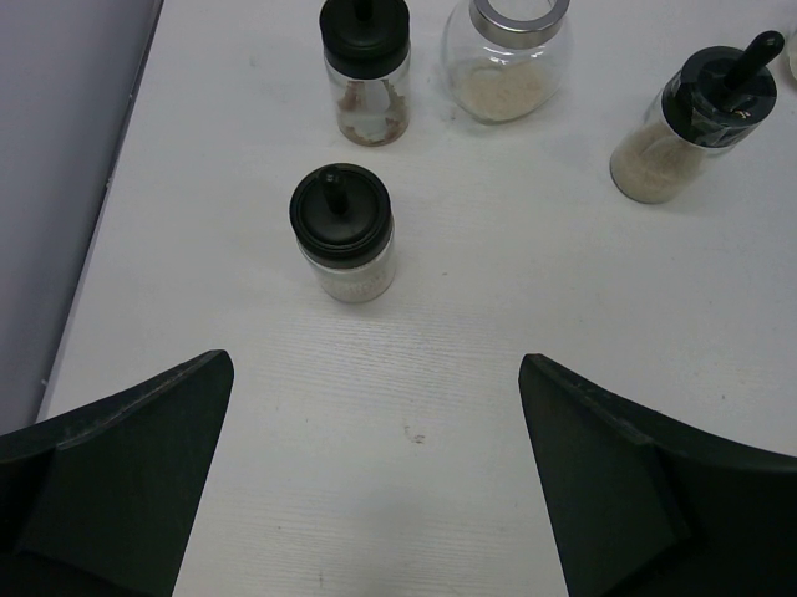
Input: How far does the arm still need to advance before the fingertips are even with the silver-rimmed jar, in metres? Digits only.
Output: 0.279
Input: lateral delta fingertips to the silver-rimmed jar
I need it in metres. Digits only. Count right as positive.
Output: +0.088
